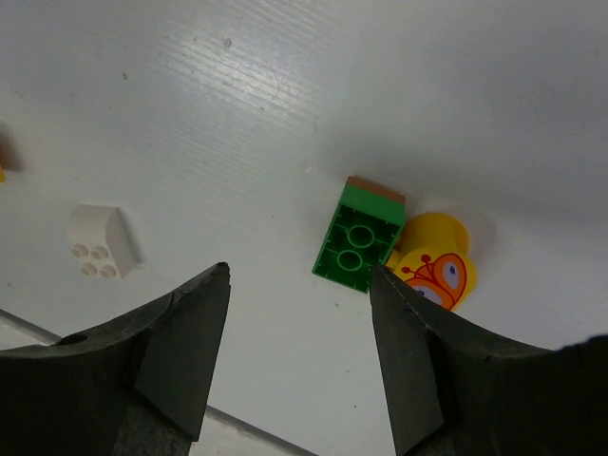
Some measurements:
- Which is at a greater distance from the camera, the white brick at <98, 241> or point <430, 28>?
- The white brick at <98, 241>.
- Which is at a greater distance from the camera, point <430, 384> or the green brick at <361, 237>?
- The green brick at <361, 237>.
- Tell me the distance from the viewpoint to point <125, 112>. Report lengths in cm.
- 20.9cm.
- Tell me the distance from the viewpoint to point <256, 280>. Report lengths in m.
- 0.256m.
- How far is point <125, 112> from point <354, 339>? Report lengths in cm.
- 20.6cm.
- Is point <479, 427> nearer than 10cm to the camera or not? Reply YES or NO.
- YES.
